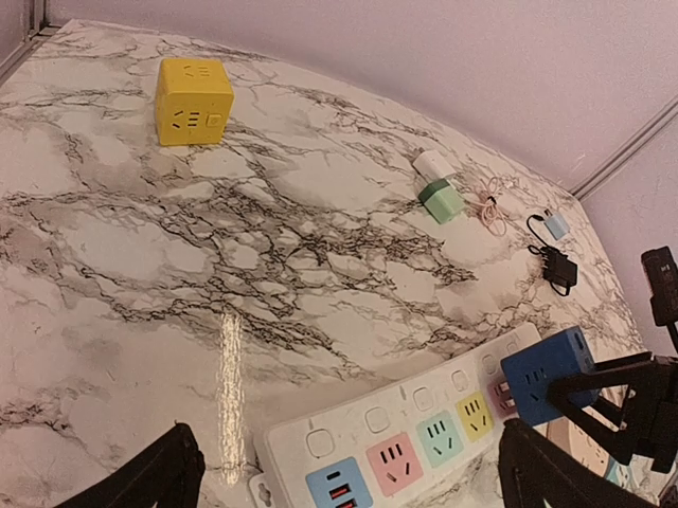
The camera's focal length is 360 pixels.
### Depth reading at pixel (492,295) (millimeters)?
around 382 mm

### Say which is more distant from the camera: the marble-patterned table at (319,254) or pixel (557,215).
pixel (557,215)

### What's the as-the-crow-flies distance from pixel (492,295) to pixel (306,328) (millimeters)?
around 231 mm

